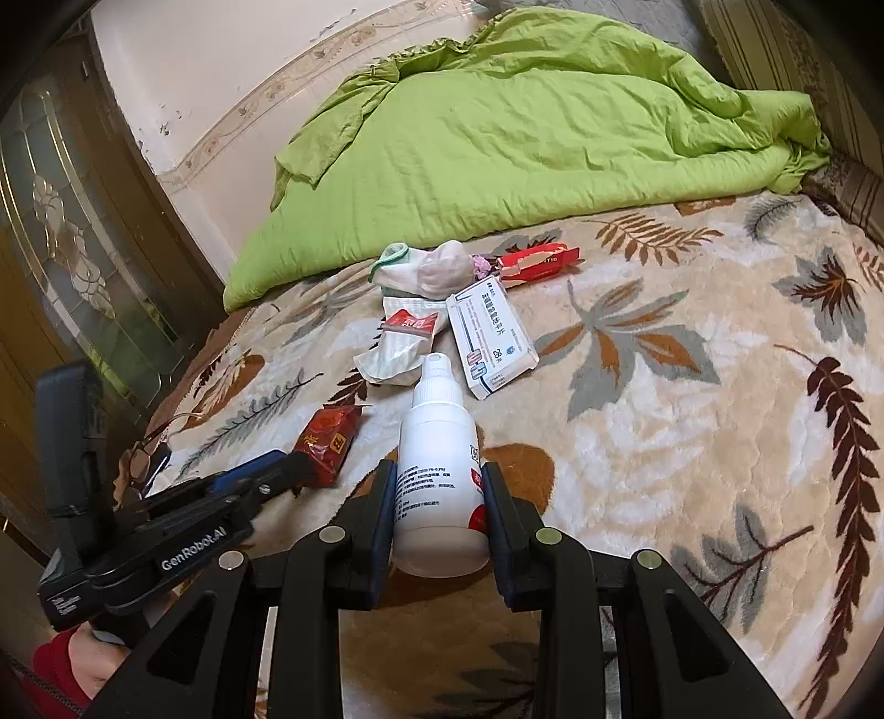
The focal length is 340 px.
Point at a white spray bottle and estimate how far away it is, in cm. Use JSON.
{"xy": [437, 443], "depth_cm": 11.8}
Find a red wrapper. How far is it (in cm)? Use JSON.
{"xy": [539, 260], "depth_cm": 28.2}
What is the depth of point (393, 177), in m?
0.475
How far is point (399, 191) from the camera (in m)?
0.474
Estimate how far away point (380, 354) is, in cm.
25.7
